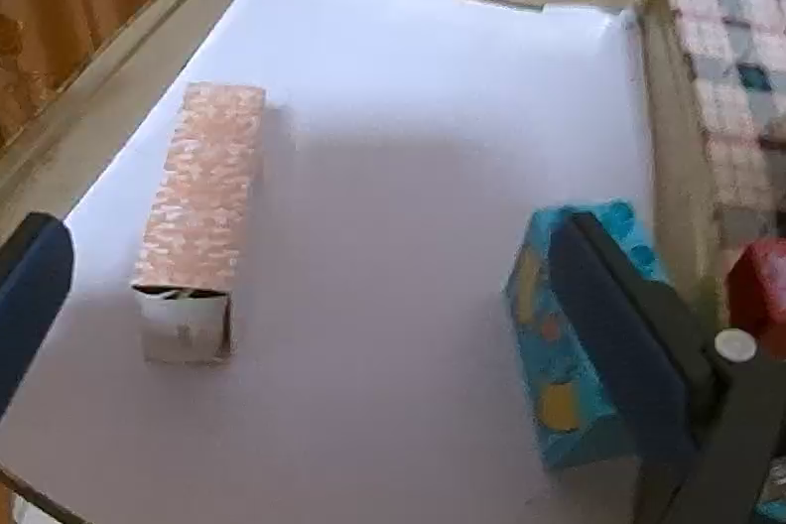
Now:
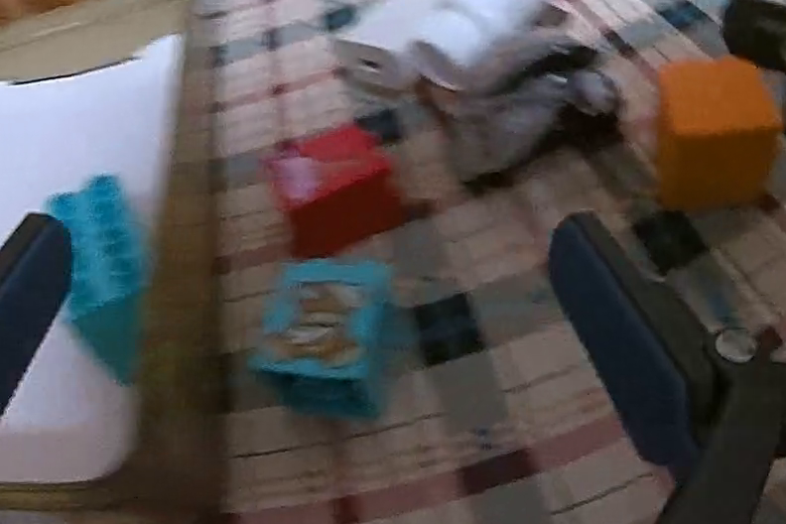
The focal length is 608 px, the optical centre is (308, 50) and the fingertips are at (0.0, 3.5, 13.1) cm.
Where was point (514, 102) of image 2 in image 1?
out of view
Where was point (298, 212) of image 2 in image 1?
[780, 324]
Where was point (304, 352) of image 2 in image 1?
[778, 495]
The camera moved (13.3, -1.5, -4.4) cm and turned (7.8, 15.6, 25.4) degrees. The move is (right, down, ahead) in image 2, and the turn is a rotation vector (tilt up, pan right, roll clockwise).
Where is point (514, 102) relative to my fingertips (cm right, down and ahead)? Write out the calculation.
Same point in image 1: out of view, so can't triangulate
Estimated depth ~ 20.3 cm
Right of the camera ~ 7.2 cm
Down from the camera ~ 1.8 cm
Offset = (right, down, depth) - fingertips = (7.2, 1.8, 20.3) - (0.0, 3.5, 13.1) = (7.2, -1.7, 7.2) cm
Between the fingers? no
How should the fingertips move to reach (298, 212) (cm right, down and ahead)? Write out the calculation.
Same point in image 1: (780, 324)
Lens distortion: too large to triangulate
Estimated depth ~ 20.2 cm
Right of the camera = (x - centre x) * depth / focal length = (298 - 308) * 20.2 / 608 = -0.3 cm
Down from the camera = (y - centre y) * depth / focal length = (212 - 50) * 20.2 / 608 = 5.4 cm
Offset = (right, down, depth) - fingertips = (-0.3, 5.4, 20.2) - (0.0, 3.5, 13.1) = (-0.3, 1.9, 7.1) cm
Between the fingers? no
